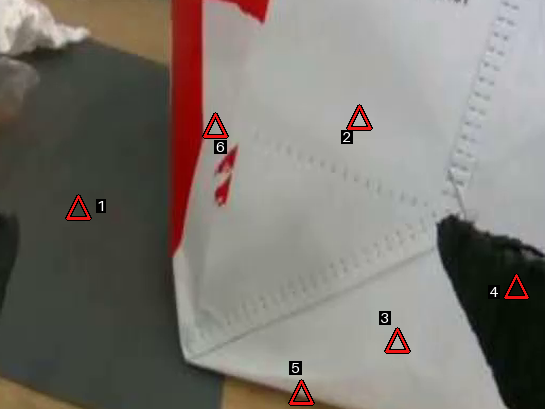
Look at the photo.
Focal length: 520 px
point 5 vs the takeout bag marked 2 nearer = takeout bag marked 2
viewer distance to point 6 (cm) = 23.2
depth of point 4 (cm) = 10.6
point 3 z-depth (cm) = 24.9
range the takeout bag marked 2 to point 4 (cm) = 11.7
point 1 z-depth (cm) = 33.5
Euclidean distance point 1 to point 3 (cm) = 21.1
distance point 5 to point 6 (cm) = 10.9
